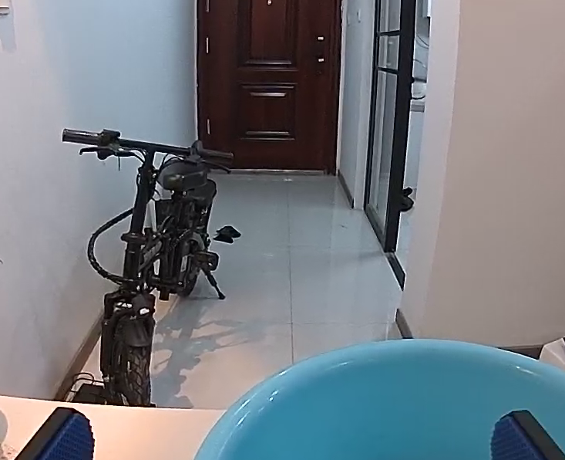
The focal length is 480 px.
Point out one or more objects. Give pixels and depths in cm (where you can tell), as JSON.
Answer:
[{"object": "bicycle", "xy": [157, 254]}, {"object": "light blue basin", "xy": [292, 439], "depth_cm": 29.0}]

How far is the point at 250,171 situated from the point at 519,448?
4.029 metres

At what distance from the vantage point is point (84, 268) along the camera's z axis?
1673mm

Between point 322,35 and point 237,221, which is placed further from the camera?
point 322,35

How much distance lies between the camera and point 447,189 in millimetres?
1406

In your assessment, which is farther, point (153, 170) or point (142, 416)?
point (153, 170)

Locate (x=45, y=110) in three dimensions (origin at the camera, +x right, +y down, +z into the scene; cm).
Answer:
(-73.1, -38.3, 131.0)

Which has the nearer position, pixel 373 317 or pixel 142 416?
pixel 142 416

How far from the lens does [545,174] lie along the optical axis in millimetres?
1372

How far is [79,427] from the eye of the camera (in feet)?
0.319

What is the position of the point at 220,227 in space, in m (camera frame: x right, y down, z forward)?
(-0.374, -0.019, 2.865)

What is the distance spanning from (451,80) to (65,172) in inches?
50.06

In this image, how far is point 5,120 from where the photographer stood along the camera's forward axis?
1084mm

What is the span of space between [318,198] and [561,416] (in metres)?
3.206

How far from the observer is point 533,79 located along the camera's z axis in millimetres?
1265

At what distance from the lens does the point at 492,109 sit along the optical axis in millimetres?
1309

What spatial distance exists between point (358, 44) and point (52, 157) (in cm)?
242.3

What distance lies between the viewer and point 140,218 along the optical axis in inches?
49.64
